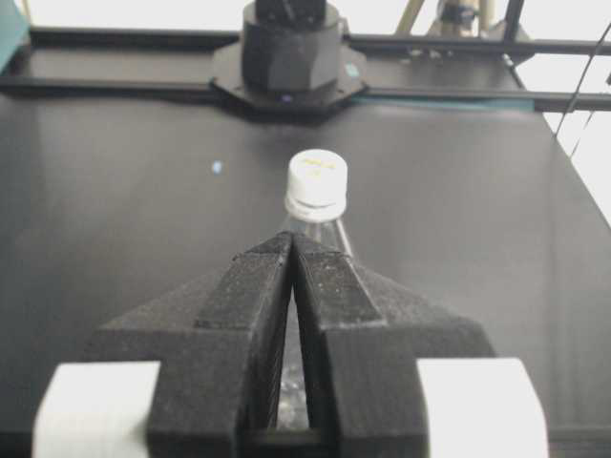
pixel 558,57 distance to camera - 78.2 centimetres
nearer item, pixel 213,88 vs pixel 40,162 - Pixel 40,162
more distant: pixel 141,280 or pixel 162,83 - Pixel 162,83
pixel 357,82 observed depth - 68.0 centimetres
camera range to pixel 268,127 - 64.8 centimetres
